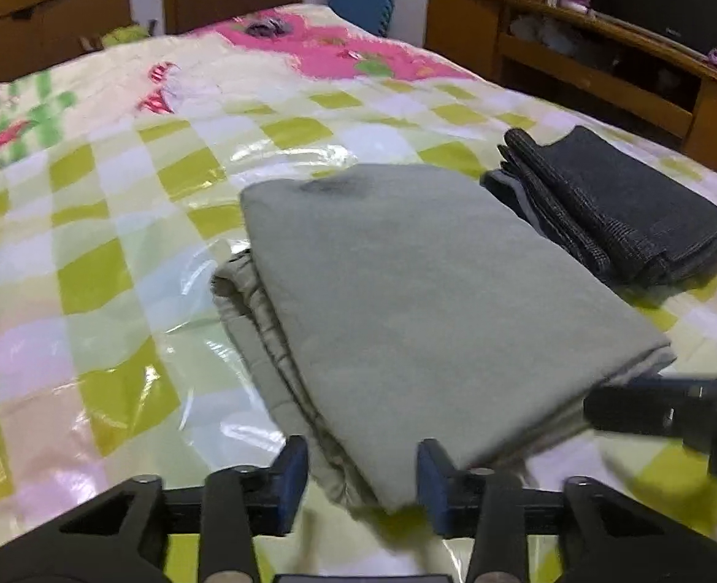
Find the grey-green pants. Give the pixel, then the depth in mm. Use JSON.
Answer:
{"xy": [420, 307], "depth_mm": 231}

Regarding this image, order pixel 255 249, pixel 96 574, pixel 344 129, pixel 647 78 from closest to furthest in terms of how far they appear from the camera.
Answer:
pixel 96 574 → pixel 255 249 → pixel 344 129 → pixel 647 78

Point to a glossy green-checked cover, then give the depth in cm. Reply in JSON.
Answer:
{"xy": [51, 284], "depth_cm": 27.9}

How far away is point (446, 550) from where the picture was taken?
0.17m

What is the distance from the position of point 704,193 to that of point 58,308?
65.3cm

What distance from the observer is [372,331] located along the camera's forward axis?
0.706 feet

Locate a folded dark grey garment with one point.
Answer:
(621, 210)

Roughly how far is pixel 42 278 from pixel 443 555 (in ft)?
1.05

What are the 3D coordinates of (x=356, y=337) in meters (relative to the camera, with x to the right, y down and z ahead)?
(-0.001, 0.021, 0.211)

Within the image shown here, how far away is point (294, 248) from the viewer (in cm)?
23.8

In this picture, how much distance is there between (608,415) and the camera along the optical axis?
0.14 meters

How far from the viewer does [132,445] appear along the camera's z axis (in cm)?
20.1

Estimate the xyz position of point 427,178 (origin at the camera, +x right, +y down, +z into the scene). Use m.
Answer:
(0.050, -0.083, 0.327)

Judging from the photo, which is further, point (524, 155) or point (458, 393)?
point (524, 155)

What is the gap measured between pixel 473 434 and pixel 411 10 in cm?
239.8

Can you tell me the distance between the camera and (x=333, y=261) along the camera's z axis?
24.1cm

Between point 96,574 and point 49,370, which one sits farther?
point 49,370

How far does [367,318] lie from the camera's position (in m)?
0.22

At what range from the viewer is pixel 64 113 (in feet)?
1.68

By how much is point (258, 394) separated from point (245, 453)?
0.115 feet
